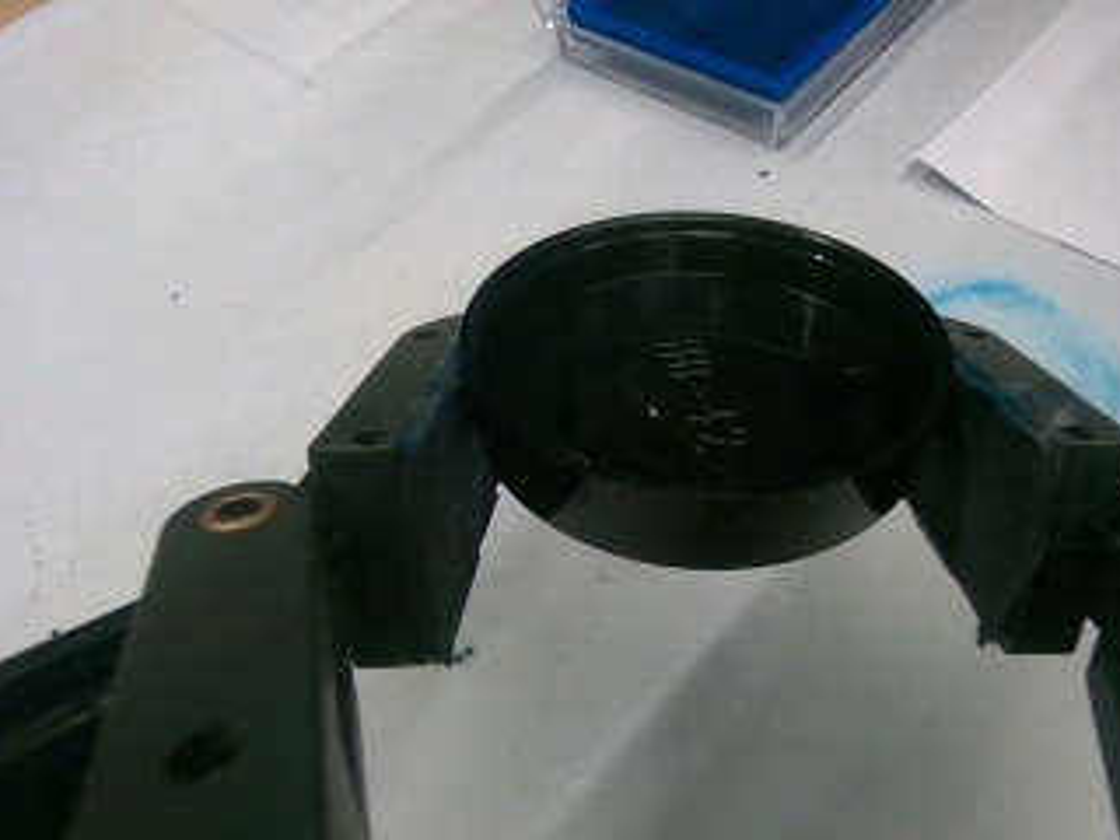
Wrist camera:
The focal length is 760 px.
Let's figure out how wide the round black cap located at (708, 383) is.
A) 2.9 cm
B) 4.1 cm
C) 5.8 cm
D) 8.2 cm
C) 5.8 cm
